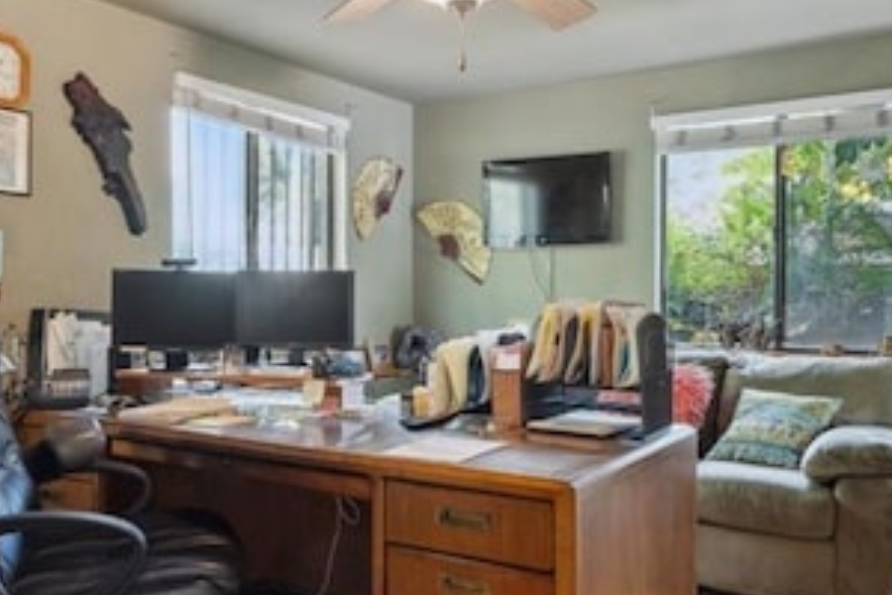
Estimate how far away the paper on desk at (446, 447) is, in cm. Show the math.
Edge pixels: (385, 453), (507, 444)
True size ≈ 29.8 cm
Size in pixels = √((507 − 385)² + (453 − 444)²) = 122 px
Focal length ≈ 820 px
Distance = focal length × true size / size in pixels = 820 × 29.8 / 122 = 200.3 cm
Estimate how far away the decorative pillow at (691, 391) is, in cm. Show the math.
Edge pixels: (694, 363), (695, 428)
True size ≈ 29.6 cm
Size in pixels = √((695 − 694)² + (428 − 363)²) = 65 px
Distance = focal length × true size / size in pixels = 820 × 29.6 / 65 = 373.4 cm
